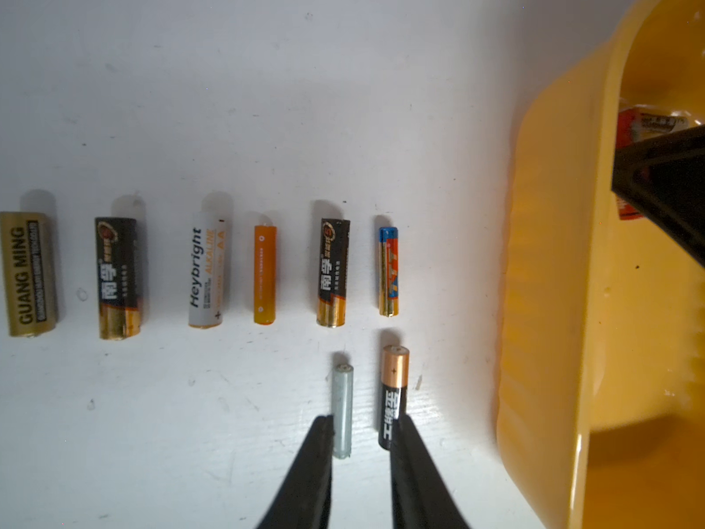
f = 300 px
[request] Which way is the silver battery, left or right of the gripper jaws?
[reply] left
